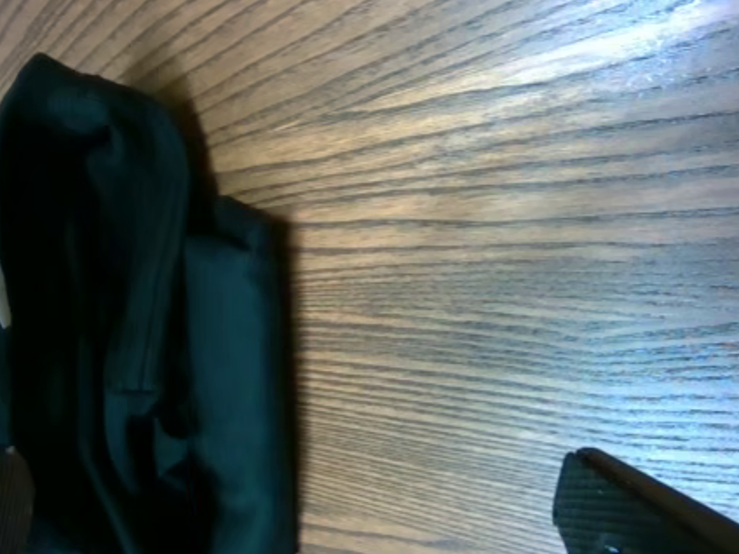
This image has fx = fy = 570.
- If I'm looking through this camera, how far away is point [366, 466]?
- 231 mm
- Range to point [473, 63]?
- 155 mm
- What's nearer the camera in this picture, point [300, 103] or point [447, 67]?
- point [447, 67]
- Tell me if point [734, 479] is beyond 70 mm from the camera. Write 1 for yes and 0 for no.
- 1
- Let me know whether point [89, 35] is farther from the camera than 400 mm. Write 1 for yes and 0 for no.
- 0
